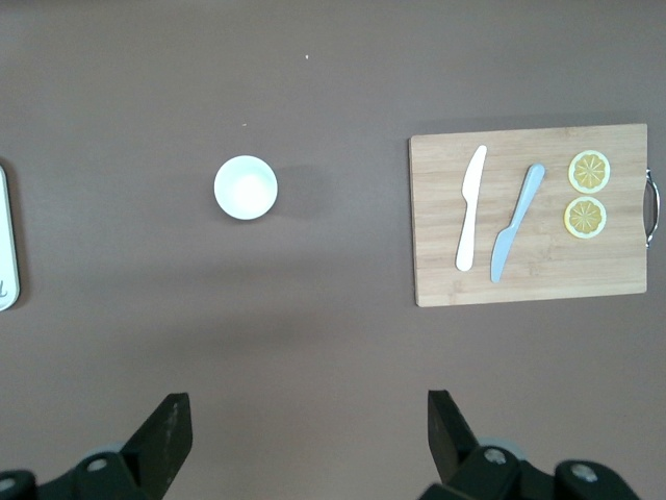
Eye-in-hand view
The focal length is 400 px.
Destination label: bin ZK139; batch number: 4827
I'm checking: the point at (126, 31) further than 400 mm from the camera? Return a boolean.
true
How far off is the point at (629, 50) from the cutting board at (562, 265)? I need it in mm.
310
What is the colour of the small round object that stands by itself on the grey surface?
The small round object is white.
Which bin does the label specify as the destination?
The label specifies bin ZK139 as the destination.
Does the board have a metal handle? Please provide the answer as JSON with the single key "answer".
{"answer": "yes"}
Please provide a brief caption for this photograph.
Robot gripper above a kitchen-themed tabletop
